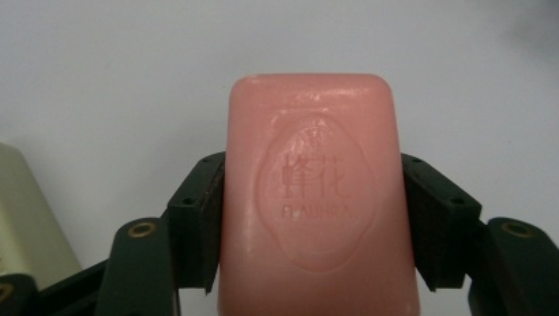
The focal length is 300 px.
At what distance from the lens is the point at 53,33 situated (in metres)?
0.205

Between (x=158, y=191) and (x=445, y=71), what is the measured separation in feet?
0.622

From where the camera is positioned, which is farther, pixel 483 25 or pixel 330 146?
pixel 483 25

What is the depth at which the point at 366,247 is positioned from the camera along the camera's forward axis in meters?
0.076

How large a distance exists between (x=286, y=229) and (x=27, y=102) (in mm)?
198

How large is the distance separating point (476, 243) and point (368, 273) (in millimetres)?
26

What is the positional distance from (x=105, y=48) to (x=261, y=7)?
0.365ft

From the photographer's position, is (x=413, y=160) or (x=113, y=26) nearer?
(x=413, y=160)

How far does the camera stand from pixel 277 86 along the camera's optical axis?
0.087m

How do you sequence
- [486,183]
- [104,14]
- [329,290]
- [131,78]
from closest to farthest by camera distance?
[329,290]
[486,183]
[131,78]
[104,14]

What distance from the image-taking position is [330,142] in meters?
0.083

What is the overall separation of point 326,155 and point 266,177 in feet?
0.057

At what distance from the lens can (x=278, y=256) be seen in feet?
0.248

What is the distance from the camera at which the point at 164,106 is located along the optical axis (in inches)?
7.12

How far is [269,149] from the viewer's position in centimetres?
8.2

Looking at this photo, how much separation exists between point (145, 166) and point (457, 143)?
0.178 m

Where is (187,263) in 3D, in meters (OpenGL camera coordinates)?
(-0.022, -0.026, -0.072)

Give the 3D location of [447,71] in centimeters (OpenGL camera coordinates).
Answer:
(10.8, 5.6, -19.0)

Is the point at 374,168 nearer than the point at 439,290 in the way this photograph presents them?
Yes

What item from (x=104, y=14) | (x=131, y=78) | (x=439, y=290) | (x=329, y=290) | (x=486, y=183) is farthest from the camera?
(x=104, y=14)

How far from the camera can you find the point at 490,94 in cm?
18.3

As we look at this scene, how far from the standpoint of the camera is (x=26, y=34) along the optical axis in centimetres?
20.4

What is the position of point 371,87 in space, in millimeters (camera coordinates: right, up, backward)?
(27, 21, -88)
